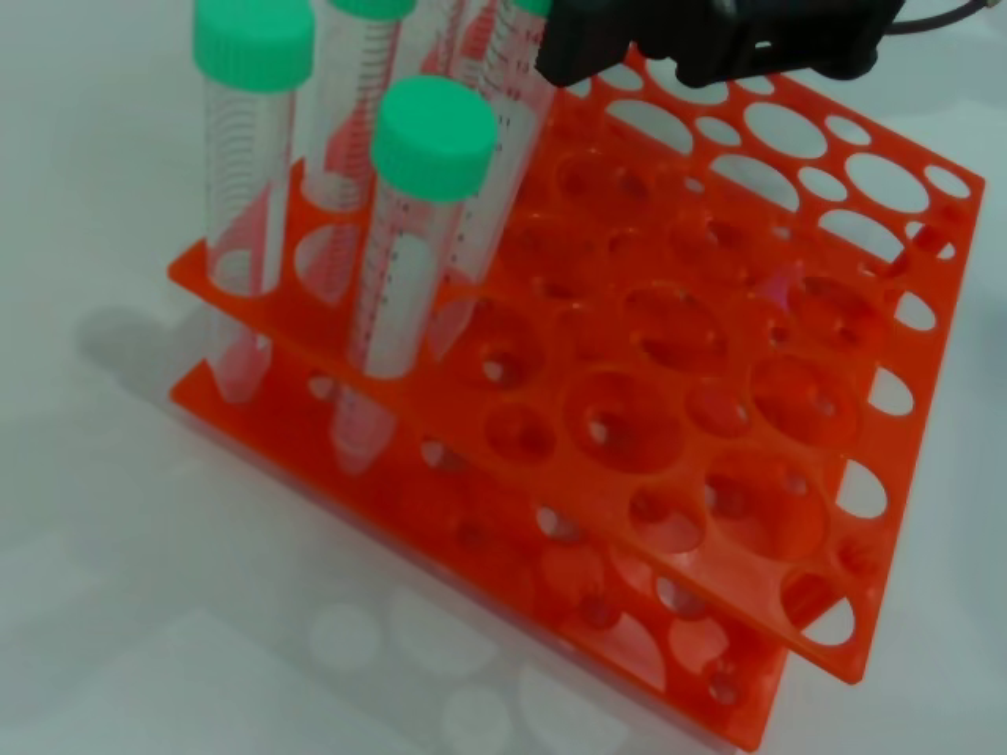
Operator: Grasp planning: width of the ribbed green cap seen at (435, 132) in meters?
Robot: about 0.017 m
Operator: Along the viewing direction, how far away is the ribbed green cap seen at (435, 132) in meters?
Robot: about 0.143 m
